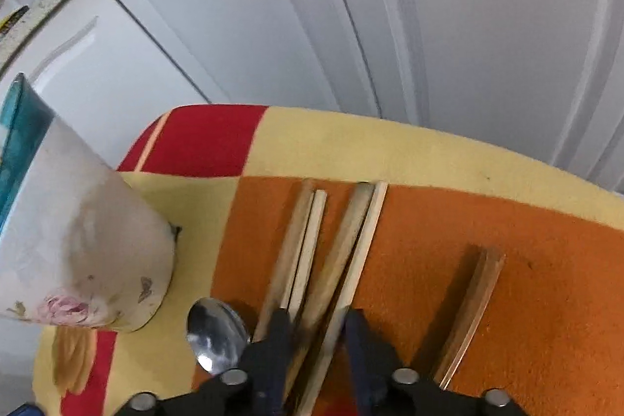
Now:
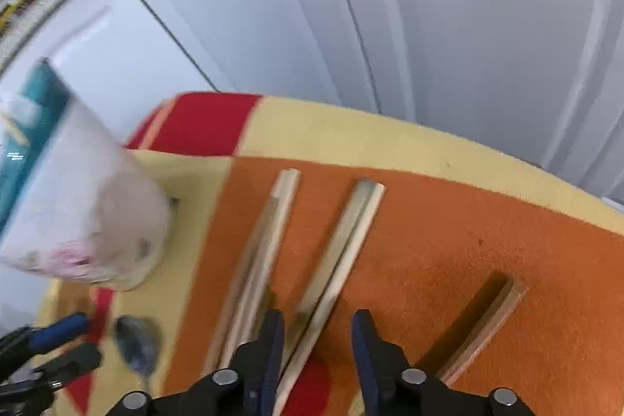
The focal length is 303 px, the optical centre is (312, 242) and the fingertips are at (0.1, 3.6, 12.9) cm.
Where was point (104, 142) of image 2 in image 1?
[92, 166]
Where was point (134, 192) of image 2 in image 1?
[130, 220]
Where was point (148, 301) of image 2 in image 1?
[155, 342]
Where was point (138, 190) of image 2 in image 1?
[135, 218]
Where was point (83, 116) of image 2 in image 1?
[64, 138]
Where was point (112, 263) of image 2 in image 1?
[112, 307]
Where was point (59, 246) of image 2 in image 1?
[49, 294]
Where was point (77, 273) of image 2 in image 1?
[74, 320]
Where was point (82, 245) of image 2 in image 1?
[75, 290]
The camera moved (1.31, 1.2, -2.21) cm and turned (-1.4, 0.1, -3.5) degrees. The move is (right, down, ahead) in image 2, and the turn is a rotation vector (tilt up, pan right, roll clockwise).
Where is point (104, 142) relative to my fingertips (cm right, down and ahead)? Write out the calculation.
Same point in image 1: (92, 166)
Lens distortion: too large to triangulate
Depth ≈ 14.2 cm
Right of the camera ≈ -12.3 cm
Down from the camera ≈ -6.0 cm
Offset = (right, down, depth) − fingertips = (-12.3, -6.0, 14.2) − (0.1, 3.6, 12.9) = (-12.4, -9.6, 1.3) cm
Would closing now pinch that exact spot? no
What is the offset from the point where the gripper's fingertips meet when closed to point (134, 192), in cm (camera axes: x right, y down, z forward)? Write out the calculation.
Same point in image 1: (130, 220)
Lens distortion: too large to triangulate
Depth ≈ 16.7 cm
Right of the camera ≈ -11.3 cm
Down from the camera ≈ -3.2 cm
Offset = (right, down, depth) − fingertips = (-11.3, -3.2, 16.7) − (0.1, 3.6, 12.9) = (-11.4, -6.8, 3.8) cm
Would closing now pinch that exact spot? no
